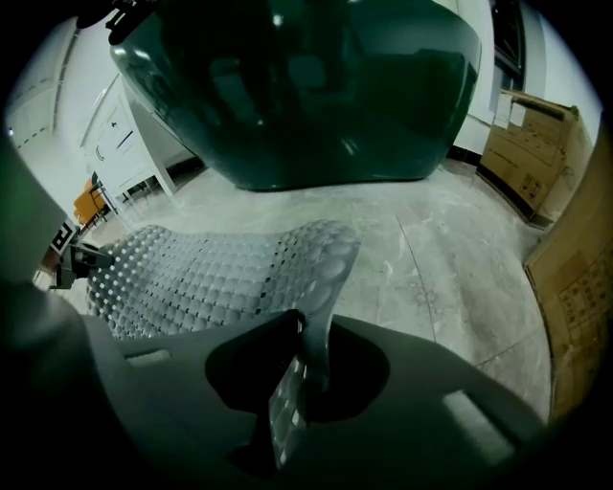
> Judge whether the spot at [390, 227] lies more than 200 millimetres away from the camera. Answer yes or no.
Yes
> For this image, determine the depth of the spot at [423, 162]. In millimetres, please.
About 317 millimetres
> Less than 800 millimetres between the lens and the spot at [242, 169]? Answer yes or no.
Yes
> Camera distance of the spot at [328, 205] (millimetres)?
About 345 millimetres
